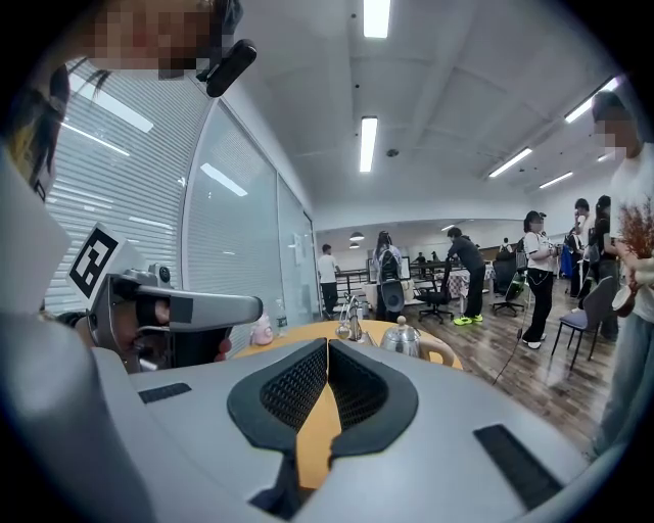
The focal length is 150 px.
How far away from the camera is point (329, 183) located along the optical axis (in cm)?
382.4

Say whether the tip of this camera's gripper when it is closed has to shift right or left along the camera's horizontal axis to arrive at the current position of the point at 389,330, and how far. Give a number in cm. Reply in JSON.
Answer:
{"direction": "right", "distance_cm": 17.9}

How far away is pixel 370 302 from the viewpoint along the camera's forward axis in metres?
2.803

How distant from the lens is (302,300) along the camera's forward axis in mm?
2386

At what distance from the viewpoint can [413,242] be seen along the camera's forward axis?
17.325 ft

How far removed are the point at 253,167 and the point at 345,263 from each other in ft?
15.840

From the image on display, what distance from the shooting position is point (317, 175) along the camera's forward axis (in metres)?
3.617

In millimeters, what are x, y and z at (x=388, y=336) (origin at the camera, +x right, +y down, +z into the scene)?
(164, 200, 383)

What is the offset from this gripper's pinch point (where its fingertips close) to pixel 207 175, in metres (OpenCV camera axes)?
(-0.694, -0.566, 0.586)

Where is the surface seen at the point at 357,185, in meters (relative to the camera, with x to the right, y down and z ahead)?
(0.752, -2.043, 3.771)

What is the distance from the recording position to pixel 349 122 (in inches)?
86.88

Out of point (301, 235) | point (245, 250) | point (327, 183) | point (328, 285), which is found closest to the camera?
point (245, 250)

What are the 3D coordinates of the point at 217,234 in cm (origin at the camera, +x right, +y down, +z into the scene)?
(-65.1, -16.8, 78.3)

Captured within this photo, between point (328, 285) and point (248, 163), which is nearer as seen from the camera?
point (248, 163)

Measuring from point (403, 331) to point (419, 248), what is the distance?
5841mm

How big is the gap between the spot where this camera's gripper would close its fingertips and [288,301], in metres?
1.783

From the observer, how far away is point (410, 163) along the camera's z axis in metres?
3.345

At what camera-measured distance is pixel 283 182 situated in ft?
6.306

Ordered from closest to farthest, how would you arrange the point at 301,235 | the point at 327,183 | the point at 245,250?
the point at 245,250
the point at 301,235
the point at 327,183

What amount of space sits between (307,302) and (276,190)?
1821mm

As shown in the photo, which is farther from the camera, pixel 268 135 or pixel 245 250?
pixel 268 135

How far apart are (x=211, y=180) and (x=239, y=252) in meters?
0.505

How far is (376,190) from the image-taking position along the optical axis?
373.0cm

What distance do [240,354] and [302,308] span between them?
5.570ft

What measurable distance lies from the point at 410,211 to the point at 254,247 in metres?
3.833

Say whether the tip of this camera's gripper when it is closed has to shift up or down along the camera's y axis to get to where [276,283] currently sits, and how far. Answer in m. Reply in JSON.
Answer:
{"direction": "down", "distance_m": 0.155}

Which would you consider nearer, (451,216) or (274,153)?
(274,153)
